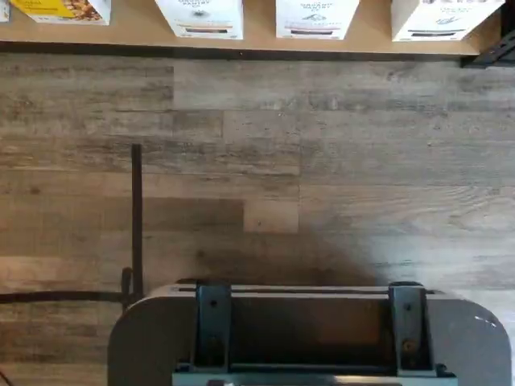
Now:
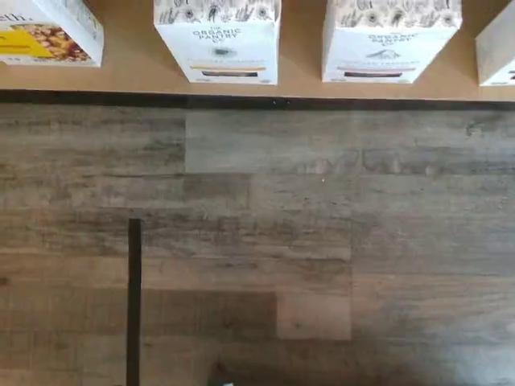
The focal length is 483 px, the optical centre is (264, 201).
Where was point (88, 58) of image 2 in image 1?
[100, 18]
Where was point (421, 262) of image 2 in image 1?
[350, 176]
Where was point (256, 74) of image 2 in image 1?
[226, 31]
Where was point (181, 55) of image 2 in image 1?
[170, 16]
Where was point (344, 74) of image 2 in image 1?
[291, 32]
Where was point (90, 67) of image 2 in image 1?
[101, 25]
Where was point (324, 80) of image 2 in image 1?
[277, 36]
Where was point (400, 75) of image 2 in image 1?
[331, 33]
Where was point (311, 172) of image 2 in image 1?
[270, 108]
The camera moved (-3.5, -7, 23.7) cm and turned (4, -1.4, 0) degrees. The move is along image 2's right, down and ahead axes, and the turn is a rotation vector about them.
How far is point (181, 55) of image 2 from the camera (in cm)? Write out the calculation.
Match in image 1: (170, 16)
Lens distortion: small
Without the rotation = (170, 16) rotated by (-4, 1.4, 0) degrees = (184, 54)
Shift in x = 184 − 181 = 3 px, too small to triangulate
Estimated depth ≈ 55.9 cm
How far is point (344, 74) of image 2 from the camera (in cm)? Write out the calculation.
Match in image 1: (291, 32)
Lens distortion: small
Without the rotation = (291, 32) rotated by (-4, 1.4, 0) degrees = (302, 69)
Shift in x = 302 − 344 = -42 px
Pixels from centre = 302 − 264 = 38 px
Depth = (focal length × move right − pixels from centre × move ahead) / shift = (483 × (-3.5) − 38 × 23.7) / (-42) = (-1690.5 − 900.6) / (-42) = -2591.1 / (-42) = 61.7 cm
